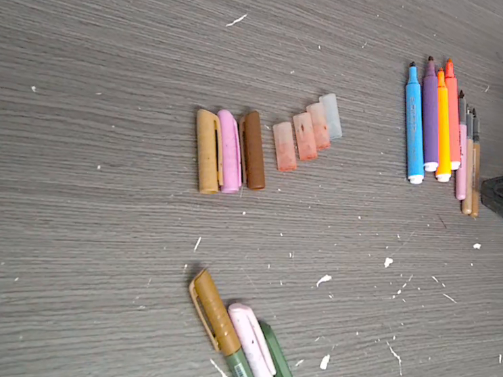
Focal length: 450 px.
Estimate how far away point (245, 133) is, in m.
0.354
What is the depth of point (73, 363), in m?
0.269
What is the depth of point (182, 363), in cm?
30.5
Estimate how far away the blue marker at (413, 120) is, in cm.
45.7
